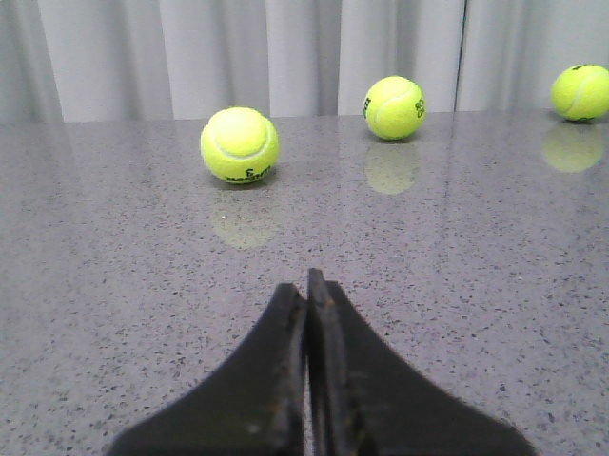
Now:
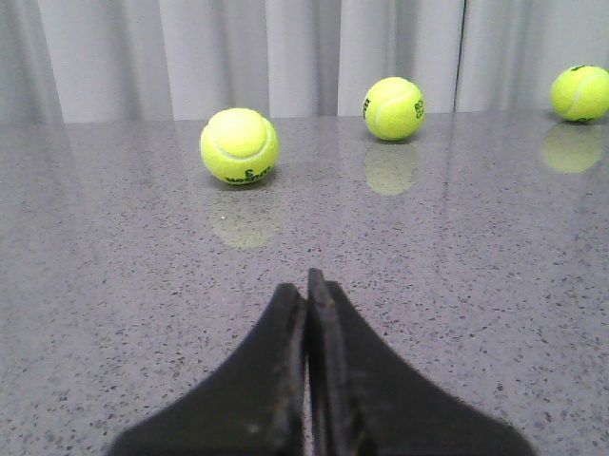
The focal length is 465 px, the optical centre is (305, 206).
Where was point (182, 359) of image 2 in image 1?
[182, 359]
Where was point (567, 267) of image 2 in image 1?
[569, 267]
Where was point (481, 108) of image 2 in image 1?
[481, 108]
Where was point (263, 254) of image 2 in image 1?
[263, 253]
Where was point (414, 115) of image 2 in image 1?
[415, 114]
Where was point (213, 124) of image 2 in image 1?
[213, 124]
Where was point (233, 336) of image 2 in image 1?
[234, 336]
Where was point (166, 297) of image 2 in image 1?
[166, 297]
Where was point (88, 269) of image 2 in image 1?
[88, 268]
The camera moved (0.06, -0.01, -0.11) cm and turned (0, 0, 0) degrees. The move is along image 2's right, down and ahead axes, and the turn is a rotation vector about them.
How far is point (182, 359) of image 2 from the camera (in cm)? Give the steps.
Same point in image 1: (182, 359)
Lens distortion: small
With the camera's turn undone = (182, 359) rotated by (0, 0, 0) degrees = (182, 359)
Parallax in x = 182 - 182 = 0 px, too small to triangulate
Depth ~ 22.2 cm
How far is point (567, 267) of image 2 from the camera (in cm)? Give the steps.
Same point in image 1: (569, 267)
Lens distortion: small
With the camera's turn undone = (569, 267) rotated by (0, 0, 0) degrees = (569, 267)
Parallax in x = 569 - 567 = 2 px, too small to triangulate
Depth ~ 27.3 cm
